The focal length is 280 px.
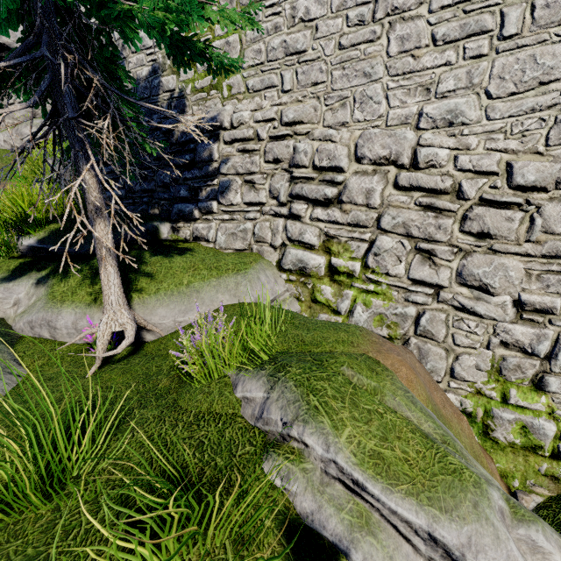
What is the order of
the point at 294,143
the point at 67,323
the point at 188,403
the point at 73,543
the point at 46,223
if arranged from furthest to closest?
the point at 46,223
the point at 294,143
the point at 67,323
the point at 188,403
the point at 73,543

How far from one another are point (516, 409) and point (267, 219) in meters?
5.26

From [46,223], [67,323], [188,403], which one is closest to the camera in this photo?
[188,403]

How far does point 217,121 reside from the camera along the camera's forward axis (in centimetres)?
604

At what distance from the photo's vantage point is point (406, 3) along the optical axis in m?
4.38

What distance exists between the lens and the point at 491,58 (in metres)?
4.07

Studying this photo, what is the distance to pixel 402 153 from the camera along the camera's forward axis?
4508 millimetres

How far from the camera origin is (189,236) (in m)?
6.71

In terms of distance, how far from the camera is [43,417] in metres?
2.75

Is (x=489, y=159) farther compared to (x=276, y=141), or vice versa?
(x=276, y=141)

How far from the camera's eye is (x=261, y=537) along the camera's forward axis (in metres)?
1.56

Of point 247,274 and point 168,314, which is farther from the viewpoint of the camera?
point 247,274

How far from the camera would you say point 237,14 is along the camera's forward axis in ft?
11.5

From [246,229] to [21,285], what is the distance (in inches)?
163

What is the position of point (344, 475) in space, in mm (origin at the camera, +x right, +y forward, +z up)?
(391, 1704, -1185)

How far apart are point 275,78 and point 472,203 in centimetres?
440

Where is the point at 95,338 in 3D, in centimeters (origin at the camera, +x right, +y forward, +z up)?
(-290, 438, -91)

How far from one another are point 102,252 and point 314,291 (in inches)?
136

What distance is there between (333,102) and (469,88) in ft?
7.08

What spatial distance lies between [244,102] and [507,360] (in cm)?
686

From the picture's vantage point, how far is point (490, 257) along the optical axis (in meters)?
4.20

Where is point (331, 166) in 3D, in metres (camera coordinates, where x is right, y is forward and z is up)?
(0.91, 4.98, 2.03)

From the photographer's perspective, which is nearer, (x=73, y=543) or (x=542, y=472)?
(x=73, y=543)
